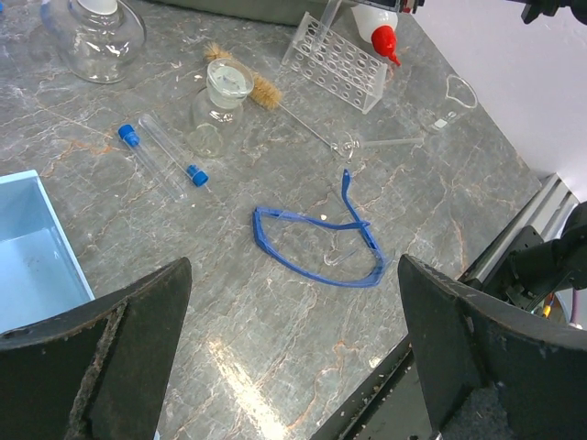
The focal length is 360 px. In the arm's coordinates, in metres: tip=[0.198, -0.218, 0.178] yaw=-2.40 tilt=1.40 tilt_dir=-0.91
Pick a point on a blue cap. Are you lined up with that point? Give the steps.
Blue cap: pixel (196, 174)
Going straight down, the gripper lands at: (205, 338)
Error right in the image ~ -0.028 m
Error up in the image ~ 0.140 m
Image right, in the arm's axes = (cos(yaw), sin(yaw)) = (cos(-2.40), sin(-2.40)) = (-0.737, -0.675)
Image up, in the arm's axes = (-sin(yaw), cos(yaw)) = (0.675, -0.737)
Move = error right * image right + error up * image up = -0.028 * (-0.737, -0.675) + 0.140 * (0.675, -0.737) = (0.115, -0.084) m
Target = tip + move = (0.198, -0.218) + (0.115, -0.084) = (0.313, -0.302) m
Length of the move = sqrt(0.115**2 + (-0.084)**2) = 0.142 m
Lined up (within 0.02 m)? 0.142 >= 0.02, so no
